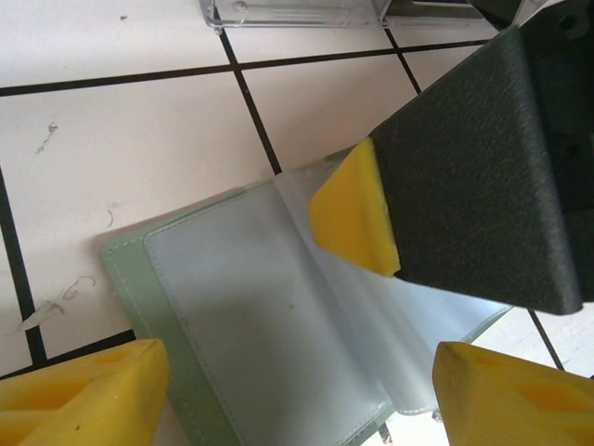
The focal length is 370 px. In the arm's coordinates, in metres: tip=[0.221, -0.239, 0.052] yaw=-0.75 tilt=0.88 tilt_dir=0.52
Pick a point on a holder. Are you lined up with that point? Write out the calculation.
Holder: pixel (241, 307)
Spot straight below the gripper: (259, 360)
Offset right in the picture ~ -0.007 m
Offset up in the picture ~ 0.019 m
Picture right, in the arm's axes = (cos(yaw), sin(yaw)) = (cos(-0.75), sin(-0.75)) = (0.732, -0.682)
Picture up, in the arm's axes = (-sin(yaw), cos(yaw)) = (0.682, 0.732)
Move = offset right * picture right + offset up * picture up = -0.007 * (0.732, -0.682) + 0.019 * (0.682, 0.732) = (0.008, 0.019) m
Goal = tip + move = (0.221, -0.239) + (0.008, 0.019) = (0.229, -0.220) m
Length of the move = sqrt(0.008**2 + 0.019**2) = 0.021 m
Lined up (within 0.02 m)? 0.021 >= 0.02, so no
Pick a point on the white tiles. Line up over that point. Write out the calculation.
White tiles: pixel (139, 139)
Spot straight below the gripper: (259, 360)
Offset right in the picture ~ -0.052 m
Offset up in the picture ~ 0.083 m
Picture right, in the arm's axes = (cos(yaw), sin(yaw)) = (cos(-0.75), sin(-0.75)) = (0.732, -0.682)
Picture up, in the arm's axes = (-sin(yaw), cos(yaw)) = (0.682, 0.732)
Move = offset right * picture right + offset up * picture up = -0.052 * (0.732, -0.682) + 0.083 * (0.682, 0.732) = (0.019, 0.096) m
Goal = tip + move = (0.221, -0.239) + (0.019, 0.096) = (0.240, -0.143) m
Length of the move = sqrt(0.019**2 + 0.096**2) = 0.098 m
Lined up to begin with (within 0.02 m)? 0.098 >= 0.02, so no
